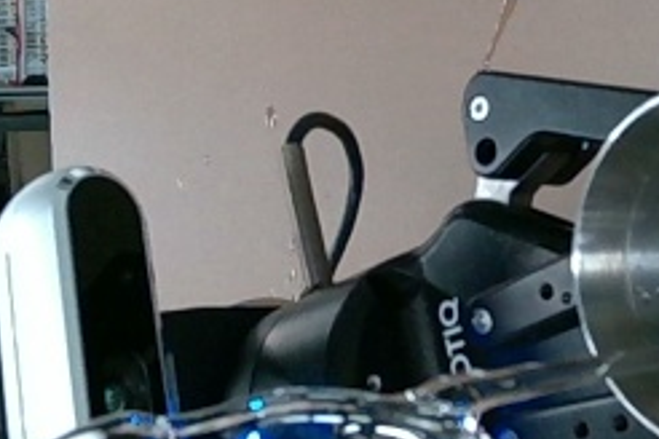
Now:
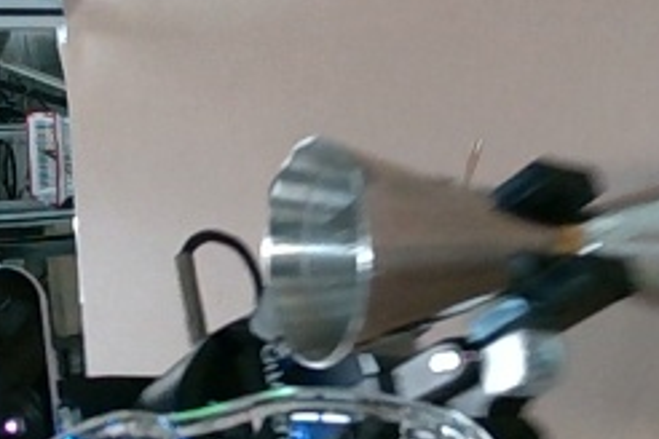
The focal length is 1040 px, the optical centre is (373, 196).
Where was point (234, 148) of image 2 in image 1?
[232, 0]
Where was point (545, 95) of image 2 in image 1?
out of view
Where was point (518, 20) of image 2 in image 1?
out of view
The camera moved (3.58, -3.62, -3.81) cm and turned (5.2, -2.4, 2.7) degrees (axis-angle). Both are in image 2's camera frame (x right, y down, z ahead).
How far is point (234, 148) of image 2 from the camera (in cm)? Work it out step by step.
Match in image 1: (232, 0)
Lens distortion: small
Corrected for the turn = (232, 0) rotated by (-5.2, 2.4, -2.7) degrees = (271, 103)
Shift in y = 103 - 148 = -45 px
Pixels from centre = 103 - 196 = -93 px
Depth = (focal length * move down - pixels from centre * move ahead) / shift = (1040 * (-3.62) - (-93) * (-3.81)) / (-45) = (-3764.8 - 354.33) / (-45) = -4119.13 / (-45) = 91.5 cm
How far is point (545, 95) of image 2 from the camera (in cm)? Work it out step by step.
Match in image 1: out of view, so can't triangulate
Estimated depth ~ 53.6 cm
